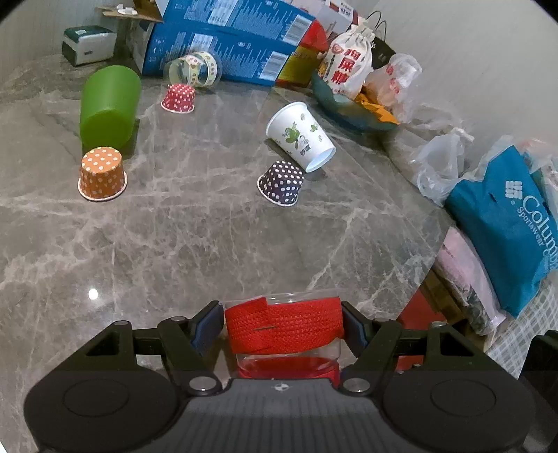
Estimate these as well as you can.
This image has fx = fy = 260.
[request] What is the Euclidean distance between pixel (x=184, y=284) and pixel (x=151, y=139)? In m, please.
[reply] My estimate is 0.178 m.
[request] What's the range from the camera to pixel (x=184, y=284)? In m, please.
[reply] Maybe 0.178 m.
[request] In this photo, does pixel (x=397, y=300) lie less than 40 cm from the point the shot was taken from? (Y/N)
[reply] Y
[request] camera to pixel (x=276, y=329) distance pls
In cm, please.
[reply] Approximately 11.6 cm.
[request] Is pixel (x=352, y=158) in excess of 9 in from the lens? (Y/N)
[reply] Y
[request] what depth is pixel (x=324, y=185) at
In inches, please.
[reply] Around 13.3 in.
